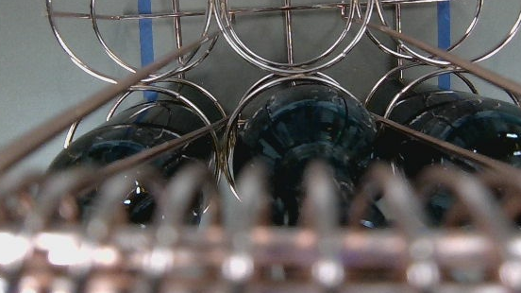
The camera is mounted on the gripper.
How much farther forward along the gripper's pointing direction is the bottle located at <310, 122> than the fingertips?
I'd say 1.4 inches.
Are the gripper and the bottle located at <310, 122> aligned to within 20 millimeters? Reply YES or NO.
NO.
